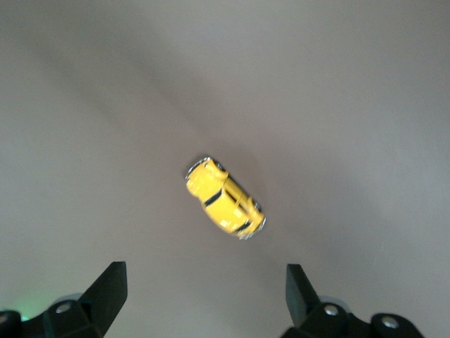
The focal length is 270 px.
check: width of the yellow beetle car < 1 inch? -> nope
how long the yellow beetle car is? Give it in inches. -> 4.5 inches
